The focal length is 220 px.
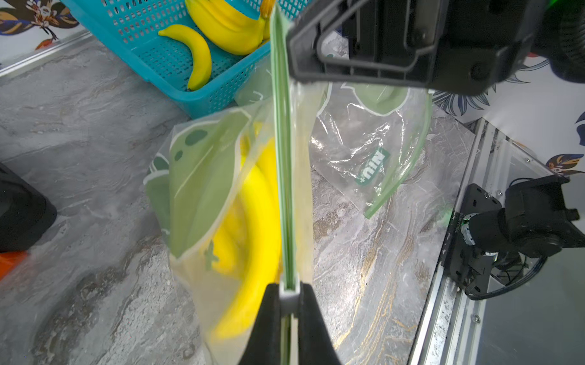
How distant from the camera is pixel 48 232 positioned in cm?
26.6

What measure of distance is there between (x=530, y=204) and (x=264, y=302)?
38.6 cm

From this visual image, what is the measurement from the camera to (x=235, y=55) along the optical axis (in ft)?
1.401

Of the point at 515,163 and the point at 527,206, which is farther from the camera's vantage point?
the point at 515,163

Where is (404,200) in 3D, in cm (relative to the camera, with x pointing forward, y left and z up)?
(40.4, -20.8, -3.0)

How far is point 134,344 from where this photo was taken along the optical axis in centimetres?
25.0

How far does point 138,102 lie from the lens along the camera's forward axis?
1.153ft

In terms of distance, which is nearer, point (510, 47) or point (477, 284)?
point (510, 47)

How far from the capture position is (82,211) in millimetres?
281

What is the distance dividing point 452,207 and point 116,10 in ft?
2.210

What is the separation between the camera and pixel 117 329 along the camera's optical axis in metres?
0.250

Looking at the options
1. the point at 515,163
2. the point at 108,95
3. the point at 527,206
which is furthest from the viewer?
the point at 515,163

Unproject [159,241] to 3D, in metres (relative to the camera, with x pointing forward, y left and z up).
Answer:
(0.290, 0.178, -0.074)

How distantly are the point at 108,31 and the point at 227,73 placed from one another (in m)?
0.236

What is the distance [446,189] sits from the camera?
43.6 centimetres

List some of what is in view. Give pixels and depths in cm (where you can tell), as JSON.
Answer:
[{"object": "empty clear bag", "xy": [371, 159]}, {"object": "white slider", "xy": [289, 296], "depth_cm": 8.6}, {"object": "teal basket", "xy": [161, 59], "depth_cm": 38.6}]

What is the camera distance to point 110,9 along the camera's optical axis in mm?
328

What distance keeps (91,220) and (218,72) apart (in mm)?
299
